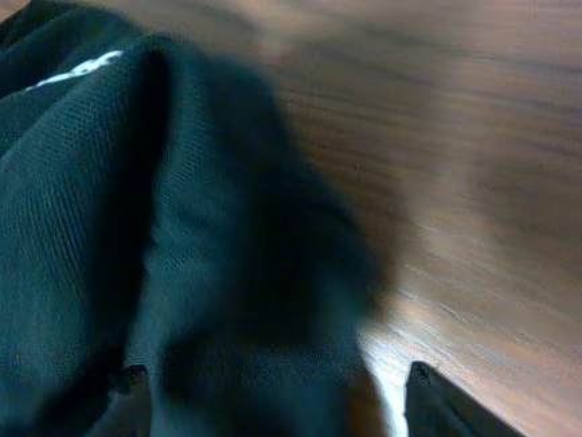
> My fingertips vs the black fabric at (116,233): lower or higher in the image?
In the image, the fingertips appear lower than the black fabric at (116,233).
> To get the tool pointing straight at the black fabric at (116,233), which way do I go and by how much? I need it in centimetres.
Shift it 5.8 cm left and 0.8 cm up.
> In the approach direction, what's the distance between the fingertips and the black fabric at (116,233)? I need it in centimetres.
About 7.3 cm along the axis.
